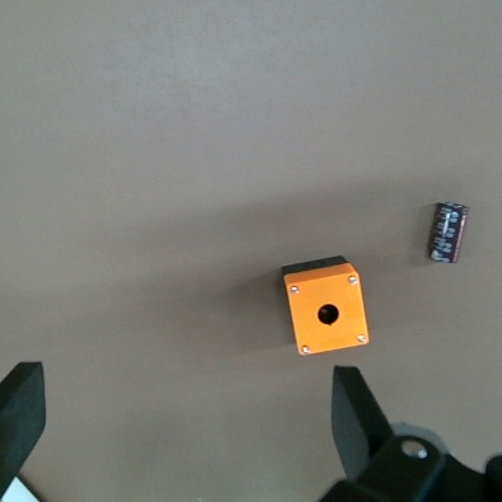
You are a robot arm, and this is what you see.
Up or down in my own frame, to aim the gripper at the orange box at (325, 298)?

down

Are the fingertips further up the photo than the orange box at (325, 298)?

no

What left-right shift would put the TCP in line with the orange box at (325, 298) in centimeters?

11.4 cm right

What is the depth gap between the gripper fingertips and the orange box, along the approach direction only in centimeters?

approximately 32.2 cm

